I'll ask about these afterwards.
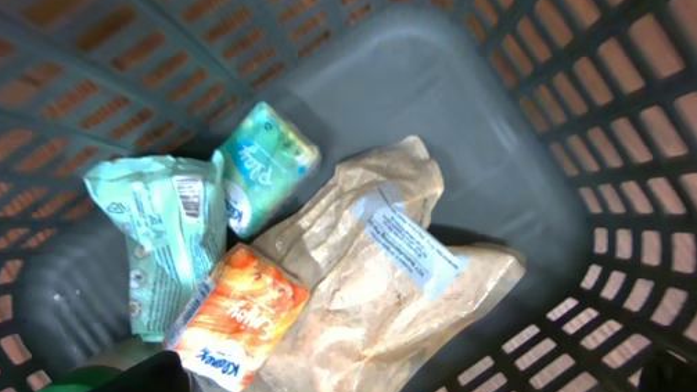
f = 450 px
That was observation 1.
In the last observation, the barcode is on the left.
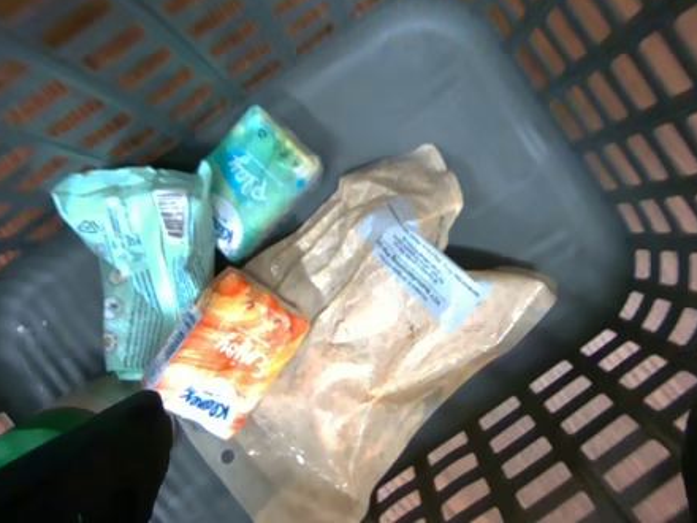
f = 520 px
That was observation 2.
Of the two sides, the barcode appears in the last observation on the left.
